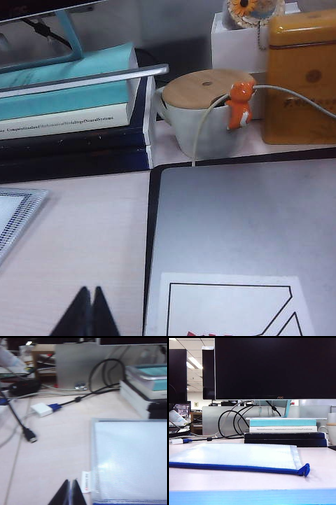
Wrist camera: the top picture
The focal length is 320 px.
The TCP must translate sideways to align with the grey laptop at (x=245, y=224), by 10.4 cm to the right.
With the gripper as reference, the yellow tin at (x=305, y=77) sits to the right.
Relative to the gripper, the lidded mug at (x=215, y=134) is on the right.
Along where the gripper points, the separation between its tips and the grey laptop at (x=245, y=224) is 13.4 cm.
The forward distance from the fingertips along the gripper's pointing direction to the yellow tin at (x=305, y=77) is 27.0 cm.
